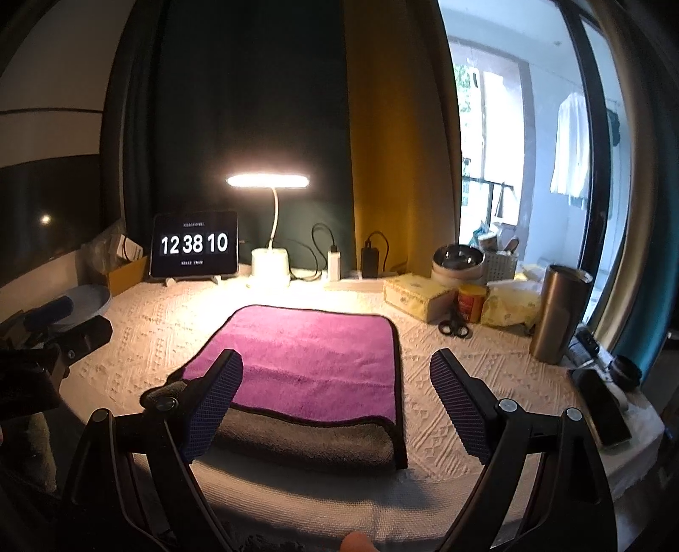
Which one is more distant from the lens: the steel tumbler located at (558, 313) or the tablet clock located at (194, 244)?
The tablet clock
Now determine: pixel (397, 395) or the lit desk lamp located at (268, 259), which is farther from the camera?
The lit desk lamp located at (268, 259)
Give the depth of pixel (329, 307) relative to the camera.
Approx. 53 cm
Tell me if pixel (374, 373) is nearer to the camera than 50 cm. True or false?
True
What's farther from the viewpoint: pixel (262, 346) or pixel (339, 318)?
Pixel (339, 318)
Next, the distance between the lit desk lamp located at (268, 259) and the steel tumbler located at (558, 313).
Approx. 61 cm
